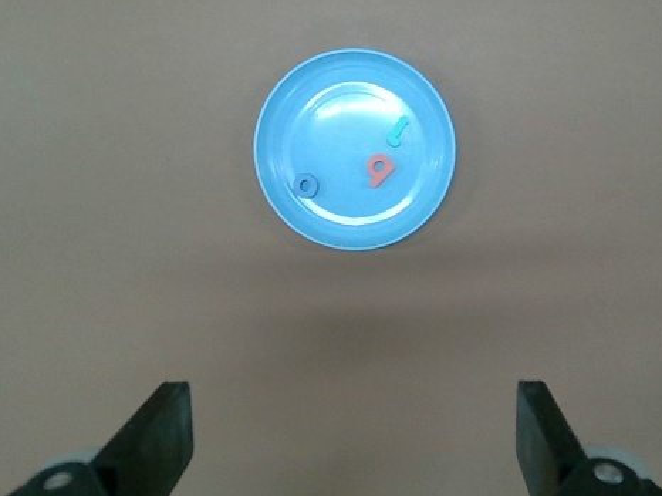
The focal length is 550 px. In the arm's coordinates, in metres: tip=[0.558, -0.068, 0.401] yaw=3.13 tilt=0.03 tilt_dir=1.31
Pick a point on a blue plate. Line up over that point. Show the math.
Blue plate: pixel (337, 115)
Where the gripper would land: (384, 199)
Gap right in the picture ≈ -0.045 m
Gap up in the picture ≈ 0.084 m
Picture right, in the arm's axes = (cos(yaw), sin(yaw)) = (cos(3.13), sin(3.13)) = (-1.000, 0.012)
Picture up, in the arm's axes = (-sin(yaw), cos(yaw)) = (-0.012, -1.000)
Move = gap right × picture right + gap up × picture up = -0.045 × (-1.000, 0.012) + 0.084 × (-0.012, -1.000) = (0.044, -0.085) m
Target = tip + move = (0.558, -0.068) + (0.044, -0.085) = (0.602, -0.153) m
Distance to move = √(0.044² + (-0.085)²) = 0.096 m
Lined up already (within 0.02 m)? 0.096 ≥ 0.02, so no
